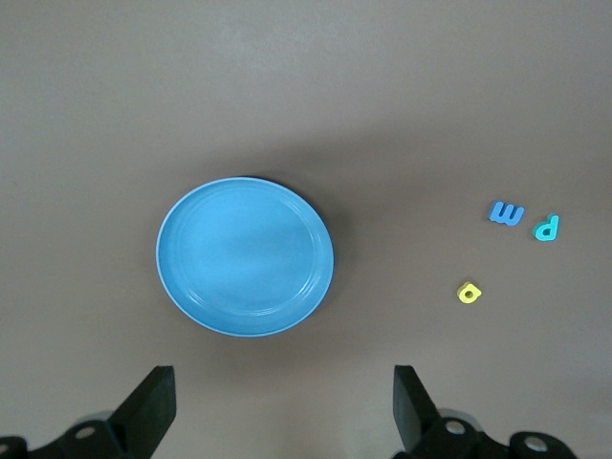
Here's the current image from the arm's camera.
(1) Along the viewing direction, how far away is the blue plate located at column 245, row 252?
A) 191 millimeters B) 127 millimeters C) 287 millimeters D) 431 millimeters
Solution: D
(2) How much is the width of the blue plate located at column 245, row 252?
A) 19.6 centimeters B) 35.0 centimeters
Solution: A
